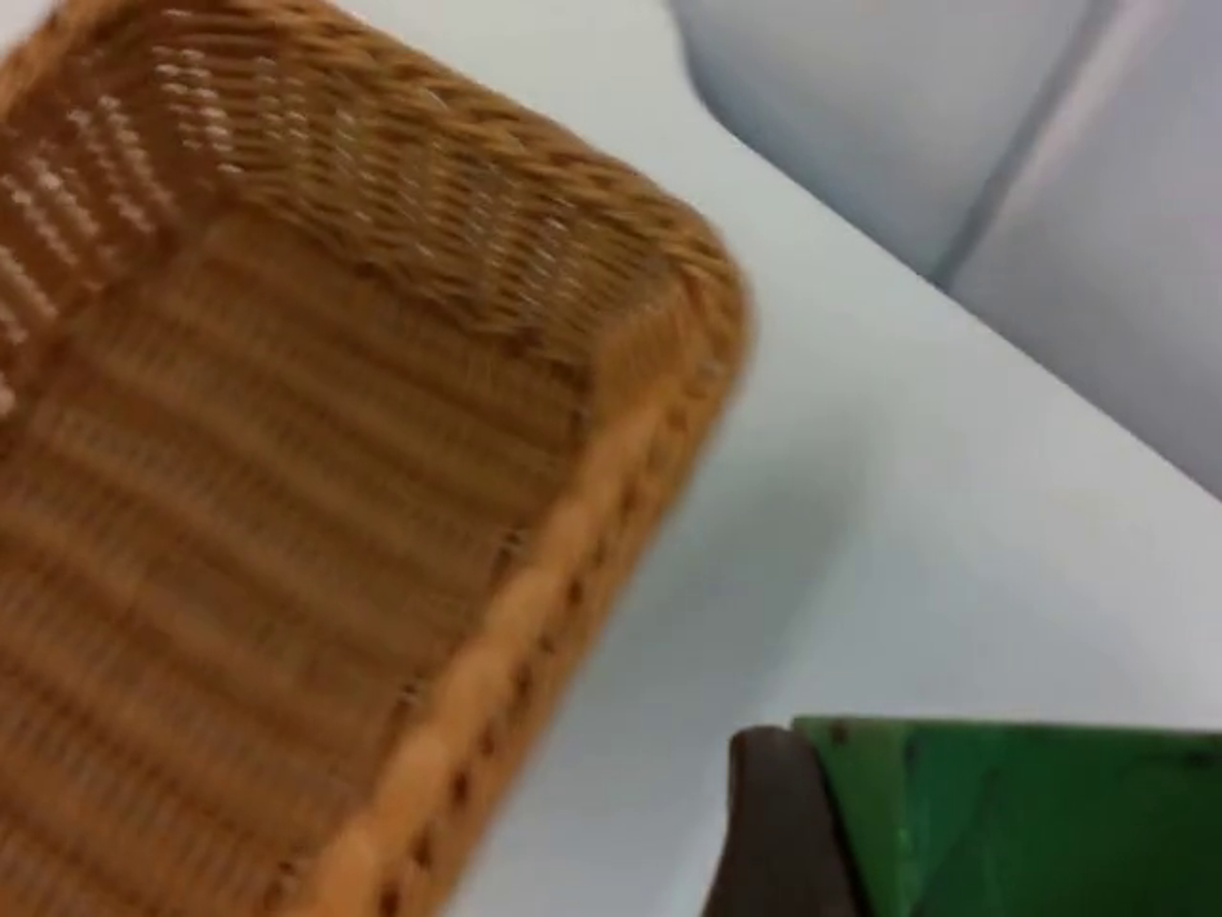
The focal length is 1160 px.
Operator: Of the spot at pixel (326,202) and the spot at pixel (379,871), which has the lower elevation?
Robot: The spot at pixel (326,202)
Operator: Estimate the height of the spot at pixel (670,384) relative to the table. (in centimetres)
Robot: 6 centimetres
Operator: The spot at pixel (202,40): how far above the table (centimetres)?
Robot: 5 centimetres
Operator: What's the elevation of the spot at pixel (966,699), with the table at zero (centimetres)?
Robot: 0 centimetres
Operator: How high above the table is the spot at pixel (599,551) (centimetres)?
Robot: 6 centimetres
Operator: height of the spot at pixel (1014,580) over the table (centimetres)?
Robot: 0 centimetres
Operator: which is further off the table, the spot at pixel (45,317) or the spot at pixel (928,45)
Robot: The spot at pixel (928,45)
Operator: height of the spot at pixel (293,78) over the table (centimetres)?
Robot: 5 centimetres
